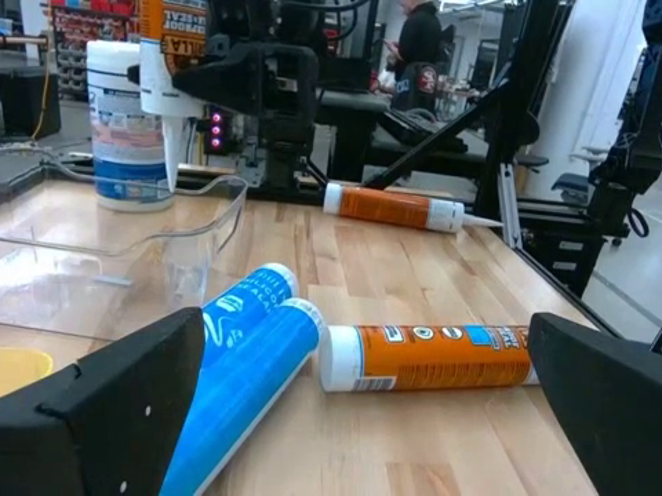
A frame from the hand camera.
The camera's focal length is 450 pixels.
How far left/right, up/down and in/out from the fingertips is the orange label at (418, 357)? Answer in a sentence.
It's 5.1cm to the right, 12.5cm down and 18.0cm forward.
